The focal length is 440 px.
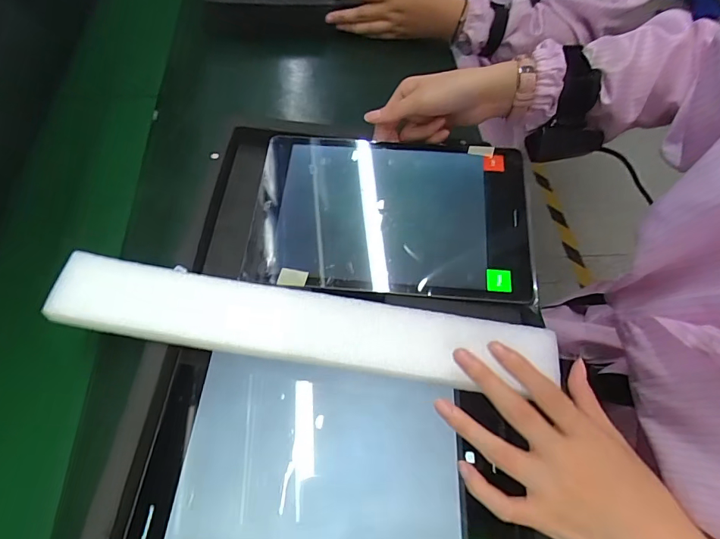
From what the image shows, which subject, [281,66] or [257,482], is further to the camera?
[281,66]

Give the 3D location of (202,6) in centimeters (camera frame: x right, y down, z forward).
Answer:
(-20.9, -35.0, 58.3)

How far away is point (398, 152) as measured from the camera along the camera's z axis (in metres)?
0.430

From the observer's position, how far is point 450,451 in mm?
322

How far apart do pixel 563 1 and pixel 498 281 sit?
38.3cm

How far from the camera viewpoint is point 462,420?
288 millimetres

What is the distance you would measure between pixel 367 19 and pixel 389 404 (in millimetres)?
521

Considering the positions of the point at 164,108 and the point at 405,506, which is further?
the point at 164,108

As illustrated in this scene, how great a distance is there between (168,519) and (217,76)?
0.510m

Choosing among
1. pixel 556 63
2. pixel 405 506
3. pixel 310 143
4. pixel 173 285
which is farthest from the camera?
pixel 310 143

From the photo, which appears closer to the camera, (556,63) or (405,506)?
(405,506)

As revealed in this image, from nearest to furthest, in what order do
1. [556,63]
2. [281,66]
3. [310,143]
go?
[556,63], [310,143], [281,66]

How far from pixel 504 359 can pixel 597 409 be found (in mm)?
84

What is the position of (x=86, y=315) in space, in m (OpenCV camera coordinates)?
(-0.196, 0.033, 0.315)

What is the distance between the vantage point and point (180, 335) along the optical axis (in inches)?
12.65

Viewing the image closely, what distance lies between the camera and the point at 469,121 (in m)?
0.420

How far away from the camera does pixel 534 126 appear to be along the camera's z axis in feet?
1.372

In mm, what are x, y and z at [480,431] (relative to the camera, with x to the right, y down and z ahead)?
(78, 105, 283)

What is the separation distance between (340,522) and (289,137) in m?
0.347

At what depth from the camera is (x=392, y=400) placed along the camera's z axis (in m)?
0.333

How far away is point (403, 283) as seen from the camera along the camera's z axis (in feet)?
1.229

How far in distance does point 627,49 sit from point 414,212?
218mm

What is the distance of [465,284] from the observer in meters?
0.370
